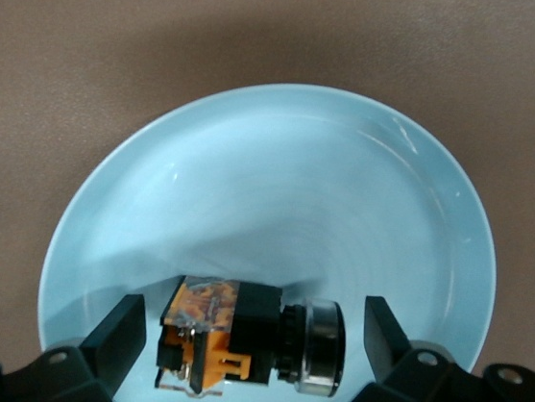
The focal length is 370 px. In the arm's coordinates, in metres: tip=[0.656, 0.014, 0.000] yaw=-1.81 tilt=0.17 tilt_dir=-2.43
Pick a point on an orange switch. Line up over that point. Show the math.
Orange switch: pixel (245, 335)
Going straight down, the gripper lands at: (254, 316)
Gap right in the picture ≈ -0.005 m
Gap up in the picture ≈ 0.012 m, after correcting for the viewing angle (in raw pixels, the point is below the landing spot)
Picture right, in the arm's axes = (cos(yaw), sin(yaw)) = (cos(-1.81), sin(-1.81)) = (-0.237, -0.972)
Picture up, in the arm's axes = (-sin(yaw), cos(yaw)) = (0.972, -0.237)
Move = gap right * picture right + gap up * picture up = -0.005 * (-0.237, -0.972) + 0.012 * (0.972, -0.237) = (0.013, 0.002) m
New position = tip + move = (0.656, 0.014) + (0.013, 0.002) = (0.669, 0.016) m
Distance to move = sqrt(0.013^2 + 0.002^2) = 0.013 m
Lined up already (within 0.02 m)? 0.013 < 0.02, so yes
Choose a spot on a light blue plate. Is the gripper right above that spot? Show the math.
Light blue plate: pixel (284, 171)
Going straight down, the gripper lands at: (254, 316)
Gap right in the picture ≈ 0.014 m
Gap up in the picture ≈ 0.065 m
Picture right, in the arm's axes = (cos(yaw), sin(yaw)) = (cos(-1.81), sin(-1.81)) = (-0.237, -0.972)
Picture up, in the arm's axes = (-sin(yaw), cos(yaw)) = (0.972, -0.237)
Move = gap right * picture right + gap up * picture up = 0.014 * (-0.237, -0.972) + 0.065 * (0.972, -0.237) = (0.060, -0.029) m
New position = tip + move = (0.656, 0.014) + (0.060, -0.029) = (0.716, -0.015) m
Distance to move = sqrt(0.060^2 + (-0.029)^2) = 0.067 m
Lined up (within 0.02 m)? 0.067 >= 0.02, so no
